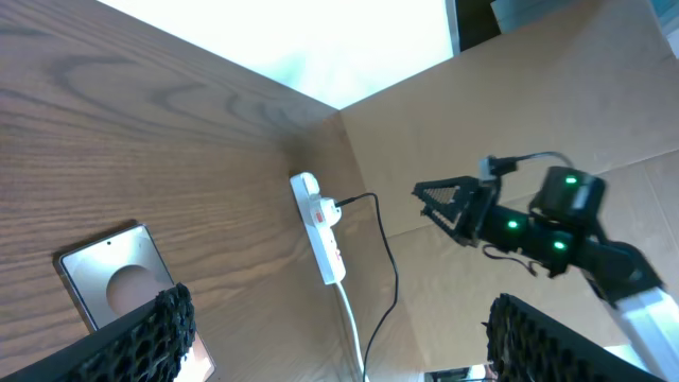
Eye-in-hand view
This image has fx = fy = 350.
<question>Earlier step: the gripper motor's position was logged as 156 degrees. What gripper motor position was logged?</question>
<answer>156 degrees</answer>
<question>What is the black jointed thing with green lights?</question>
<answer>a robot arm</answer>
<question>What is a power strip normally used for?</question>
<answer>powering several devices</answer>
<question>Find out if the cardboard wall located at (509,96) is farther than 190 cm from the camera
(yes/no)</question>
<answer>no</answer>
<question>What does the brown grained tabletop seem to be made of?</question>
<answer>It seems to be made of wood or a wood-look material.</answer>
